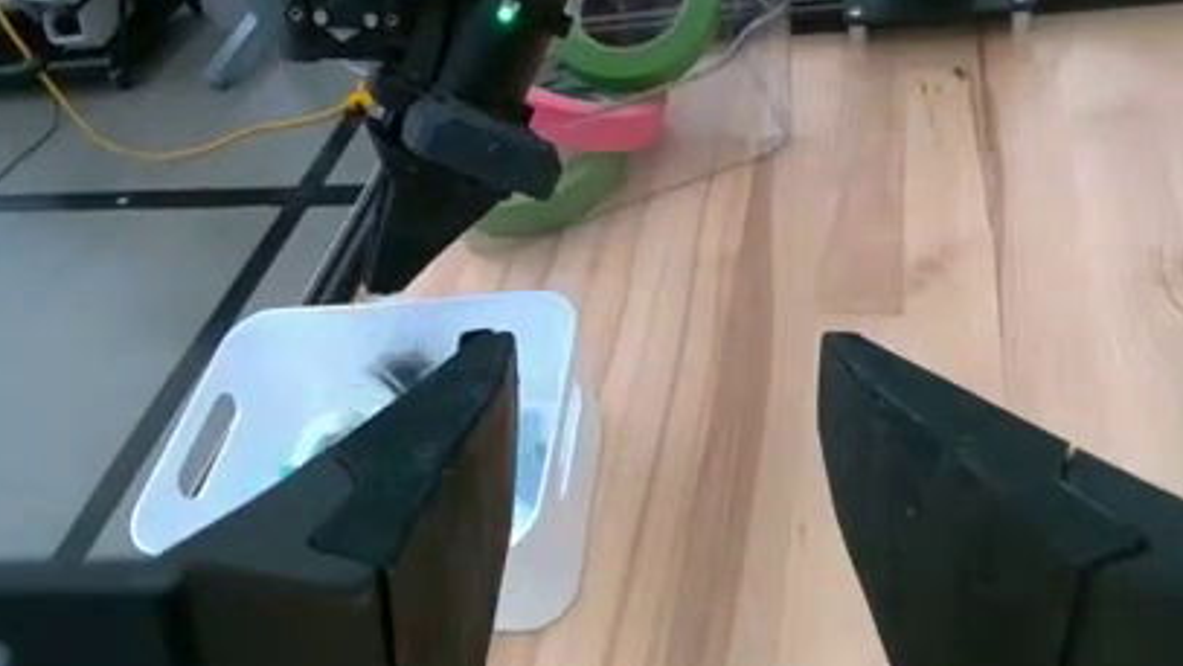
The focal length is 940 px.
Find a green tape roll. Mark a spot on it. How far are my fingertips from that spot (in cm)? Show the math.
Where the fingertips would meet: at (676, 382), depth: about 11.0 cm
Green tape roll: at (591, 170), depth: about 60.2 cm
Forward = object depth - fingertip depth = 60.2 - 11.0 = 49.2 cm
Right of the fingertips: about -0.9 cm
Down from the fingertips: about -4.9 cm
Distance = sqrt(forward^2 + right^2 + down^2) = sqrt(49.2^2 + (-0.9)^2 + (-4.9)^2) = 49.5 cm
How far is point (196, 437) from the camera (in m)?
0.471
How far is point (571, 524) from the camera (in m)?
0.419
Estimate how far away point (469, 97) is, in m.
0.382
